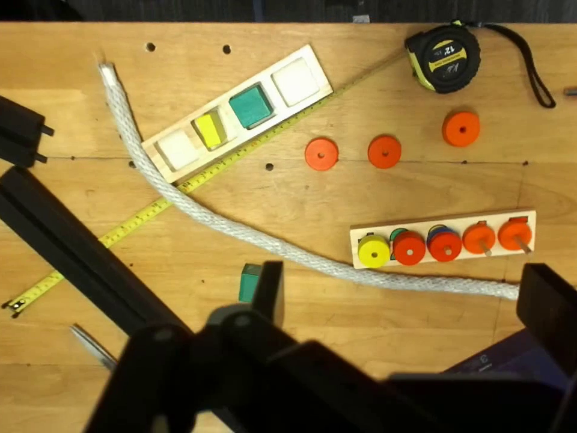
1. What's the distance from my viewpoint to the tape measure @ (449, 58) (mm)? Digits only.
412
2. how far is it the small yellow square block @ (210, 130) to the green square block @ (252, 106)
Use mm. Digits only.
52
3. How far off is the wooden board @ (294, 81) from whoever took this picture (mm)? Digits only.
465
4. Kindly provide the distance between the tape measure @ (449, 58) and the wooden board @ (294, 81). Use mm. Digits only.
156
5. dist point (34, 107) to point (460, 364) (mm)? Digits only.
609
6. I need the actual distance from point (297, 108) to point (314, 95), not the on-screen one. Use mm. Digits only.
22
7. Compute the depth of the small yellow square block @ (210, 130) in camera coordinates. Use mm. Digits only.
474
